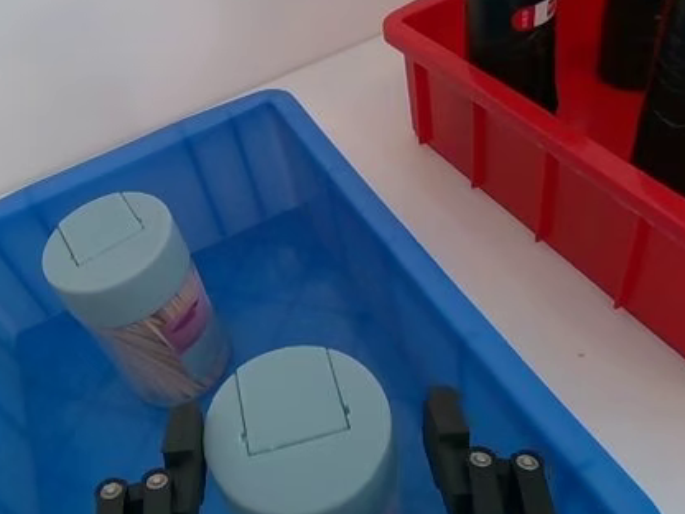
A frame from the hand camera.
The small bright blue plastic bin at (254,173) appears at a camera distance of 31.1cm.
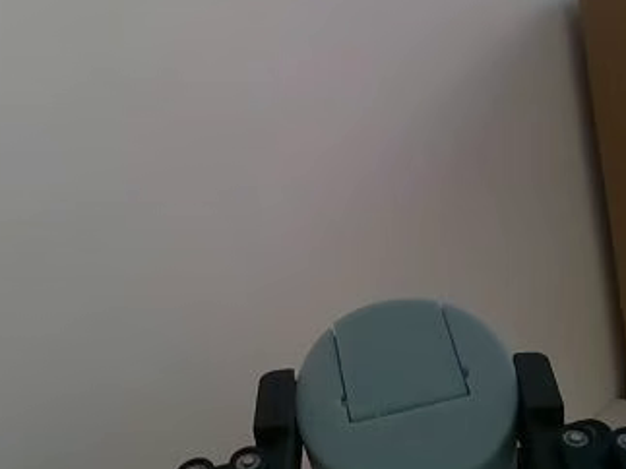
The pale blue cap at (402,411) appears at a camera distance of 17.9cm.
